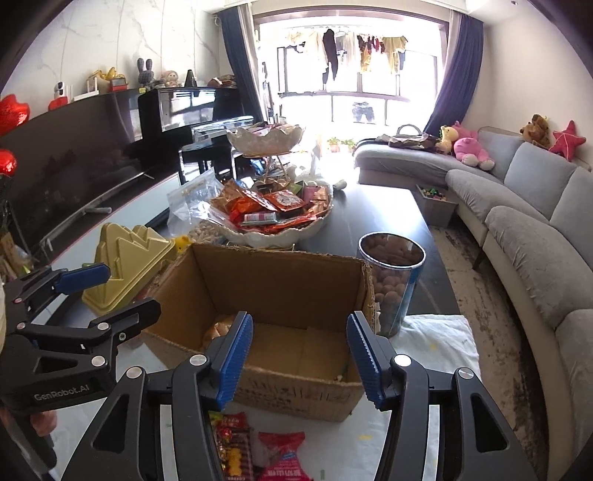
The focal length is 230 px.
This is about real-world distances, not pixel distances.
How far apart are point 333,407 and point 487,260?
141.2 cm

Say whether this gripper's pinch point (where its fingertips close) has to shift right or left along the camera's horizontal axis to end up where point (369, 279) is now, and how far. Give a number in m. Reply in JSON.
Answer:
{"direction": "right", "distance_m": 0.069}

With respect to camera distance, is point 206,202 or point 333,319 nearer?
point 333,319

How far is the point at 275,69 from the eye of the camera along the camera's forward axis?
9.791ft

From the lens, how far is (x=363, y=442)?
0.644 ft

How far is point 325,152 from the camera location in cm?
361.5

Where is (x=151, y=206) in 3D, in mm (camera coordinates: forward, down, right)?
(1244, -316, -971)

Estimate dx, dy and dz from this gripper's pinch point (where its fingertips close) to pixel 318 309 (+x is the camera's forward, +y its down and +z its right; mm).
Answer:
(174, 38, 24)

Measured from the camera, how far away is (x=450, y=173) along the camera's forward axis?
130.8cm

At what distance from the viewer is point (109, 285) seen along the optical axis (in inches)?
10.12

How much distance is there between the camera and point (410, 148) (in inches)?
63.54

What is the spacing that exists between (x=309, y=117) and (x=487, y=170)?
3.13 metres

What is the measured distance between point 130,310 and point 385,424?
0.29 metres

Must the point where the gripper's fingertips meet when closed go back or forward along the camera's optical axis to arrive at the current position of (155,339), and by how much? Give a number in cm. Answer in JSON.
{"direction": "forward", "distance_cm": 3.6}

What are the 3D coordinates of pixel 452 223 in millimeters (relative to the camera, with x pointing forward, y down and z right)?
(1400, -232, 1121)

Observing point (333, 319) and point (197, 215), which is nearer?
point (333, 319)

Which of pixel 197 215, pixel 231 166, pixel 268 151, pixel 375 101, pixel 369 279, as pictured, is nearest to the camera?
pixel 369 279

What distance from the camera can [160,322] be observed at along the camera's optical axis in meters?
0.22

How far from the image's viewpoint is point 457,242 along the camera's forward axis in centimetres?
122.9

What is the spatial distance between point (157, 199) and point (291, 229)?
1.34 metres

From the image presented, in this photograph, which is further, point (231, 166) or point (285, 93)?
point (285, 93)

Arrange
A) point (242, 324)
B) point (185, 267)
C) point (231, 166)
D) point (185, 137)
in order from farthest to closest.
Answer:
point (231, 166), point (185, 137), point (185, 267), point (242, 324)

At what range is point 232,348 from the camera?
0.08 meters

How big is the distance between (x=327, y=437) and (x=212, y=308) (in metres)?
0.26

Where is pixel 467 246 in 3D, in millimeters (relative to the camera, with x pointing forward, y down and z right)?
(1195, -56, 1093)

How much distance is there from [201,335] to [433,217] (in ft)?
5.12

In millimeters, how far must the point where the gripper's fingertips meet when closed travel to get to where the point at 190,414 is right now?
88
